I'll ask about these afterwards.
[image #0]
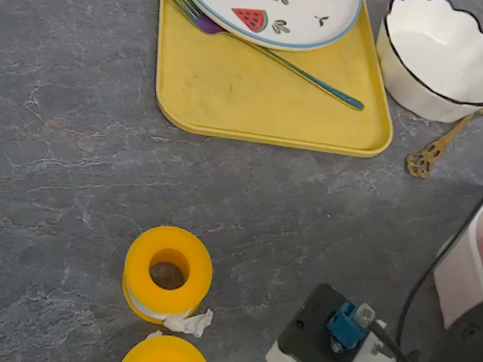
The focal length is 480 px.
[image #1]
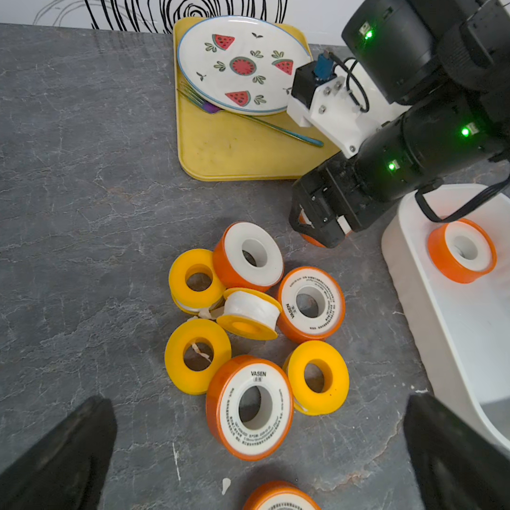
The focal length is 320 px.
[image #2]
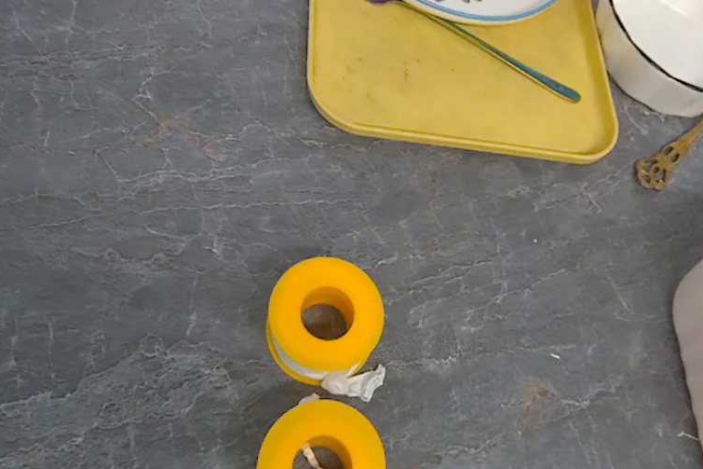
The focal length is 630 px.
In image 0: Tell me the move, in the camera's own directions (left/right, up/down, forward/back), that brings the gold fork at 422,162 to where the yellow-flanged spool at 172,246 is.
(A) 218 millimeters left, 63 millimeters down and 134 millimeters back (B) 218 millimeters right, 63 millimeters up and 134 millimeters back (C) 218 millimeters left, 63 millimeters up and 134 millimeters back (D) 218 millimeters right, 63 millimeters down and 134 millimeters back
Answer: A
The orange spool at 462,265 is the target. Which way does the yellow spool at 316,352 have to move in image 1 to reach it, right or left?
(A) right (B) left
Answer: A
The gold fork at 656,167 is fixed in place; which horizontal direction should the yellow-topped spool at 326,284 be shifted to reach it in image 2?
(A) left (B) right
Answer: B
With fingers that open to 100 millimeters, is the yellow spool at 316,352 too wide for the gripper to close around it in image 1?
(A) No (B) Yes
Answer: A
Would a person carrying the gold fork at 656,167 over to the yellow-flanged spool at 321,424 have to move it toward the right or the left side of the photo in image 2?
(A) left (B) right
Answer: A
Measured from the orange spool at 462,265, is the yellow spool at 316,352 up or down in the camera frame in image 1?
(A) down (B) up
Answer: A
